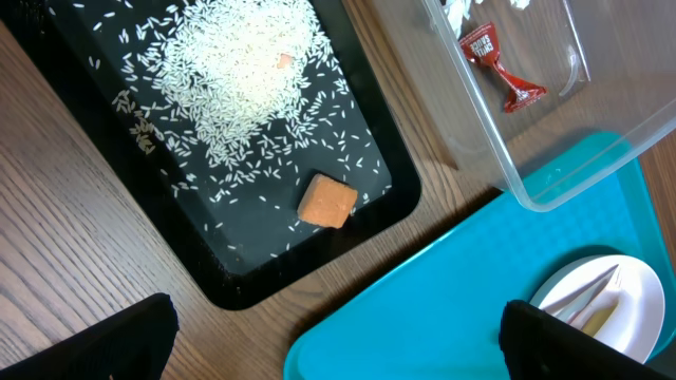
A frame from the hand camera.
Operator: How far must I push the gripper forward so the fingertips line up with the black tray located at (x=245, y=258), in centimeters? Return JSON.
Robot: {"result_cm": 16.7}
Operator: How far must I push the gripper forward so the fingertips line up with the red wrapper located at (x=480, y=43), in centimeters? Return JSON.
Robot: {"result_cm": 23.2}
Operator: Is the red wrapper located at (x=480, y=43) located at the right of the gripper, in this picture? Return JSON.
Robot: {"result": true}
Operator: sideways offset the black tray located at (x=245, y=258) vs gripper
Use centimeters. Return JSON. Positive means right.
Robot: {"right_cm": -8.0}
